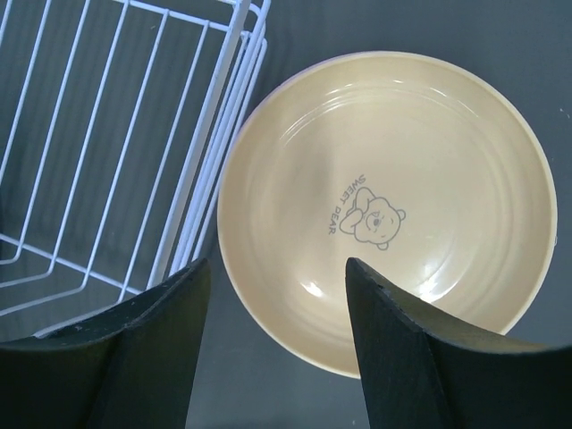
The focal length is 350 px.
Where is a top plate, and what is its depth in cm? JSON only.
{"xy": [383, 206], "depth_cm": 23.4}
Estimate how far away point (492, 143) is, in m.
0.21
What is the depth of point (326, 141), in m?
0.23
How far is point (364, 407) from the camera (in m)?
0.25
